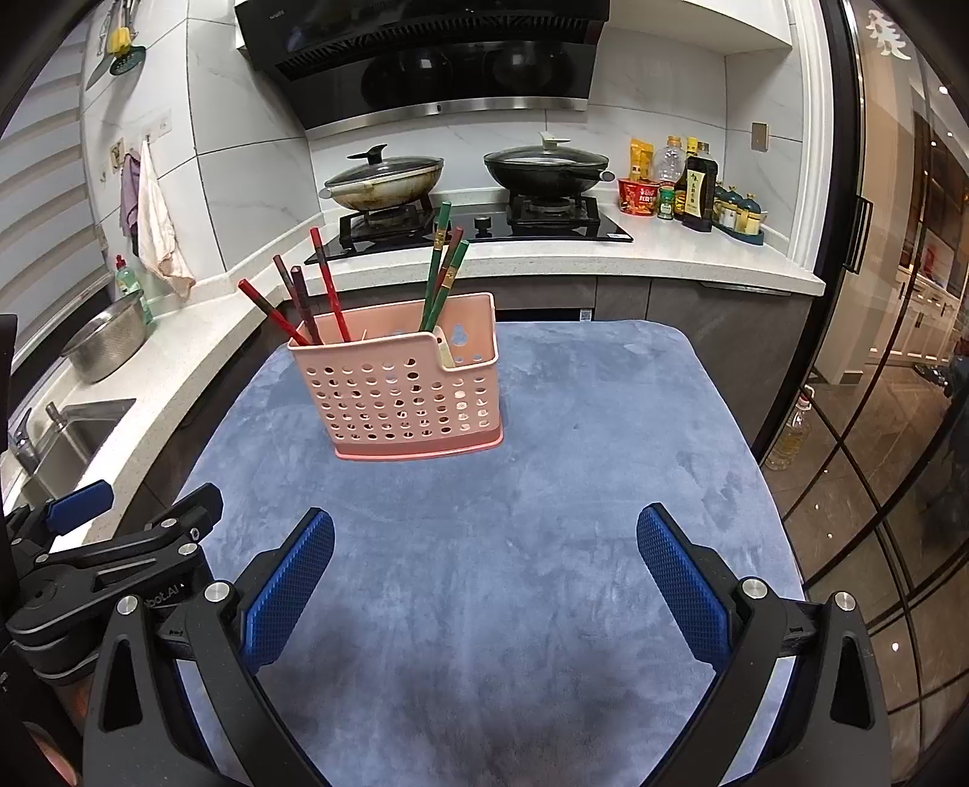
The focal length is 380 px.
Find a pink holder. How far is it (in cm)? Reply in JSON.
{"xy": [385, 397], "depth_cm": 33.0}
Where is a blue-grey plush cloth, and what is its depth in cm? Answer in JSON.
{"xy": [486, 632], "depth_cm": 24.8}
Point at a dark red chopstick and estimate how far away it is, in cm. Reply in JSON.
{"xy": [247, 288], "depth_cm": 24.0}
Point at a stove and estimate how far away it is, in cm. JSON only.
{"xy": [522, 217], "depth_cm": 85.1}
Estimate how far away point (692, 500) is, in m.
0.316
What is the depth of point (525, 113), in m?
0.901
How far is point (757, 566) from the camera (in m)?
0.250
